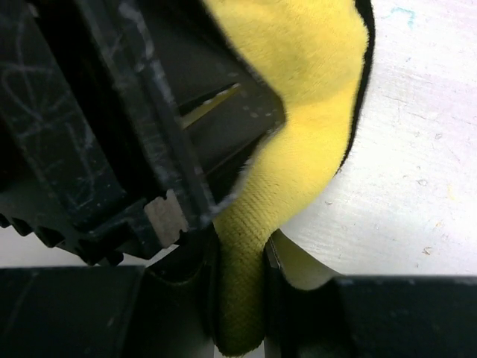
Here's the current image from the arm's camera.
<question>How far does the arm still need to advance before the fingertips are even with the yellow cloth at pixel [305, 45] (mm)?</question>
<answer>29 mm</answer>
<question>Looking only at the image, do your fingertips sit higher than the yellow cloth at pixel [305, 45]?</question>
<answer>no</answer>
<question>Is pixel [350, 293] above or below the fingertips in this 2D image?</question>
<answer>below</answer>
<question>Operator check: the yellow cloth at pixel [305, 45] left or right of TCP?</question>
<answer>right</answer>
